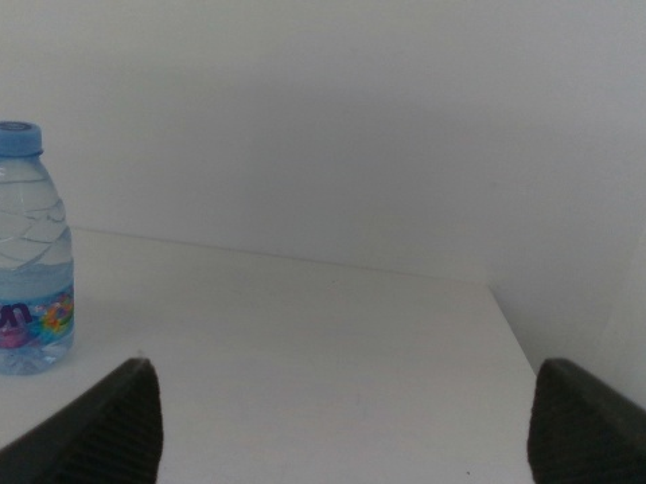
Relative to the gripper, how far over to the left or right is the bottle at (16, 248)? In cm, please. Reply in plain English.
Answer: The horizontal offset in the image from the tool tip to the bottle at (16, 248) is 19.1 centimeters to the left.
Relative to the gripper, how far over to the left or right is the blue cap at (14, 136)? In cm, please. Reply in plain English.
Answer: The horizontal offset in the image from the tool tip to the blue cap at (14, 136) is 18.7 centimeters to the left.
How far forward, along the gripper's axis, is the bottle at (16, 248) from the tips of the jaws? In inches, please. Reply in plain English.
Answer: Looking down the gripper's axis, the fingertips are behind the bottle at (16, 248) by 9.9 inches.
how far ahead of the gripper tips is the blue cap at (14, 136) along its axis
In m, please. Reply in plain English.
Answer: In the gripper's forward direction, the gap from the tips to the blue cap at (14, 136) measures 0.262 meters.
